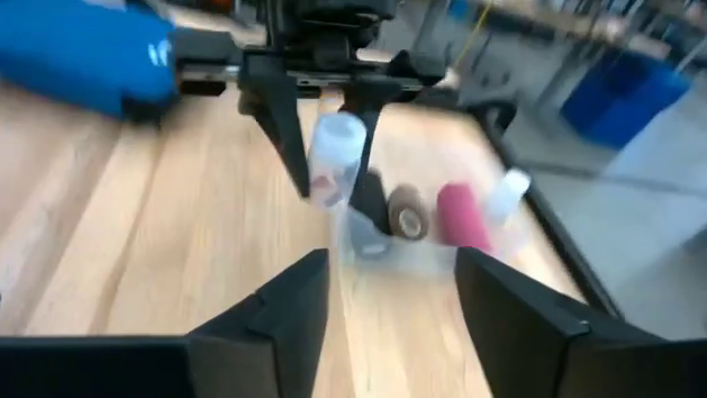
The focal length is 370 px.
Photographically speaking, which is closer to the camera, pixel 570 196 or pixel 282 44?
pixel 282 44

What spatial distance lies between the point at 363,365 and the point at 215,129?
1.062 ft

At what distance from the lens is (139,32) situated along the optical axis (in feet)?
1.397

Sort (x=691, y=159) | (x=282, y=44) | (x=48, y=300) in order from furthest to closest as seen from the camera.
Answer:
1. (x=691, y=159)
2. (x=48, y=300)
3. (x=282, y=44)

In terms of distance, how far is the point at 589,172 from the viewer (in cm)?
255.3

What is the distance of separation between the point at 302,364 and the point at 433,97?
0.631 m

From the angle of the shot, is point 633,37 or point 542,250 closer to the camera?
point 542,250

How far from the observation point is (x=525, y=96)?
3.052m

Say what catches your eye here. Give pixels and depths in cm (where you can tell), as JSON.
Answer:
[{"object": "brown block", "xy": [408, 213]}, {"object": "pink block", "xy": [459, 216], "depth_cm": 40.0}]

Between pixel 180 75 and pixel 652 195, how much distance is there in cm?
330.1

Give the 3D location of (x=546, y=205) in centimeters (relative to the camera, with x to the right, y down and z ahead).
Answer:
(27.9, 0.9, 51.8)

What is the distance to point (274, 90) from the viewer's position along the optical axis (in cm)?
21.1

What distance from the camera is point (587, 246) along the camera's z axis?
6.381 ft

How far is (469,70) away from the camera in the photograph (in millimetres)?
3090

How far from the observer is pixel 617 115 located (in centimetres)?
271.5

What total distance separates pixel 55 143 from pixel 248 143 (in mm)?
192

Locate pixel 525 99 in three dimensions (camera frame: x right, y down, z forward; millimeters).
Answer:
(1438, -832, 3005)

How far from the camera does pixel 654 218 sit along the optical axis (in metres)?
2.367
